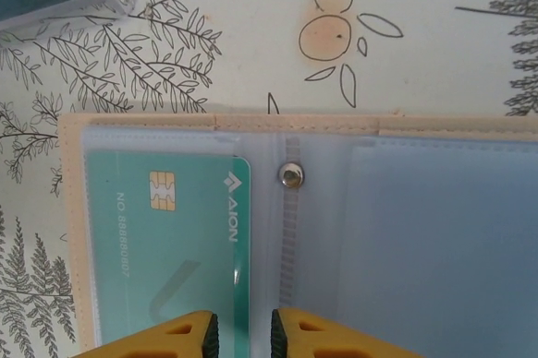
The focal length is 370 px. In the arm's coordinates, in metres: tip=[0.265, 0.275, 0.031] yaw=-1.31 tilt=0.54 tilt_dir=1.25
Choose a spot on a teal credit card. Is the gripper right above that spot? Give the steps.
Teal credit card: at (171, 213)
Going straight down, the gripper lands at: (262, 309)
Error right in the image ≈ -0.027 m
Error up in the image ≈ 0.026 m
Image right, in the arm's axes = (cos(yaw), sin(yaw)) = (cos(-1.31), sin(-1.31)) = (0.258, -0.966)
Image up, in the arm's axes = (-sin(yaw), cos(yaw)) = (0.966, 0.258)
Move = error right * image right + error up * image up = -0.027 * (0.258, -0.966) + 0.026 * (0.966, 0.258) = (0.018, 0.033) m
Goal = tip + move = (0.265, 0.275) + (0.018, 0.033) = (0.283, 0.308) m
Distance to move = sqrt(0.018^2 + 0.033^2) = 0.038 m
Lined up (within 0.02 m)? 0.038 >= 0.02, so no
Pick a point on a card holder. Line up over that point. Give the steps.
Card holder: at (403, 241)
Going straight down, the gripper lands at: (262, 309)
Error right in the image ≈ 0.035 m
Error up in the image ≈ 0.024 m
Image right, in the arm's axes = (cos(yaw), sin(yaw)) = (cos(-1.31), sin(-1.31)) = (0.258, -0.966)
Image up, in the arm's axes = (-sin(yaw), cos(yaw)) = (0.966, 0.258)
Move = error right * image right + error up * image up = 0.035 * (0.258, -0.966) + 0.024 * (0.966, 0.258) = (0.032, -0.028) m
Goal = tip + move = (0.265, 0.275) + (0.032, -0.028) = (0.297, 0.247) m
Distance to move = sqrt(0.032^2 + (-0.028)^2) = 0.043 m
Lined up before the move (within 0.02 m)? 0.043 >= 0.02, so no
